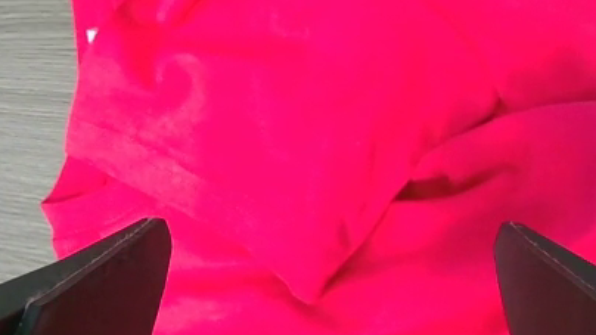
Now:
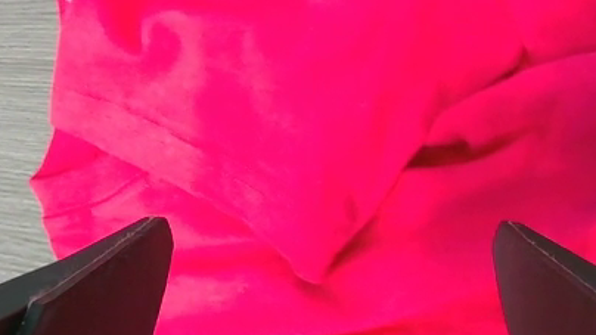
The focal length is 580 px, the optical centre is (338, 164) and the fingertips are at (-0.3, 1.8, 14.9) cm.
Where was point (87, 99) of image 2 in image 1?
[101, 130]
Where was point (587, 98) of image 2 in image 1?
[554, 142]
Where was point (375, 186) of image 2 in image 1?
[366, 215]
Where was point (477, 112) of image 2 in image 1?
[457, 152]
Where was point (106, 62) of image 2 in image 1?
[121, 97]
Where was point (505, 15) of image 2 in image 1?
[482, 68]
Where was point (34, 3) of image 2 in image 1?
[53, 40]
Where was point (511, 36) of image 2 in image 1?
[486, 85]
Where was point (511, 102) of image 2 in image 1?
[487, 144]
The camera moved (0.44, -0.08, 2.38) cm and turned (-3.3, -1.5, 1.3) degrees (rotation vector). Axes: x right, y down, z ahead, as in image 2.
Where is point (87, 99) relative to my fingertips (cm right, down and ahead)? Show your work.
Same point in image 1: (101, 130)
Lens distortion: small
Without the rotation = (101, 130) rotated by (3.3, 1.5, -1.3) degrees = (116, 102)
Shift in x = 116 − 87 = 29 px
Pixels from centre = 116 − 338 = -222 px
Depth = (focal length × move right − pixels from centre × move ahead) ÷ shift = (580 × 0.44 − (-222) × 2.38) ÷ 29 = (255.2 − (-528.36)) ÷ 29 = 783.56 ÷ 29 = 27.0 cm
Right of the camera = (x − centre x) × depth ÷ focal length = (87 − 338) × 27.0 ÷ 580 = -11.7 cm
Down from the camera = (y − centre y) × depth ÷ focal length = (99 − 164) × 27.0 ÷ 580 = -3.0 cm
From the fingertips = (right, down, depth) − fingertips = (-11.7, -3.0, 27.0) − (-0.3, 1.8, 14.9) = (-11.4, -4.8, 12.1) cm
Is that point where the fingertips would close? no
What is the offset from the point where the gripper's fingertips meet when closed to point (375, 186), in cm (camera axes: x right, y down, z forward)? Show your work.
Same point in image 1: (366, 215)
Lens distortion: small
Without the rotation = (366, 215) rotated by (3.3, 1.5, -1.3) degrees = (382, 181)
Shift in x = 382 − 375 = 7 px, too small to triangulate
Depth by eye ≈ 20.8 cm
Right of the camera = (x − centre x) × depth ÷ focal length = (375 − 338) × 20.8 ÷ 580 = 1.3 cm
Down from the camera = (y − centre y) × depth ÷ focal length = (186 − 164) × 20.8 ÷ 580 = 0.8 cm
From the fingertips = (right, down, depth) − fingertips = (1.3, 0.8, 20.8) − (-0.3, 1.8, 14.9) = (1.6, -1.0, 5.9) cm
Is that point where the fingertips would close? no
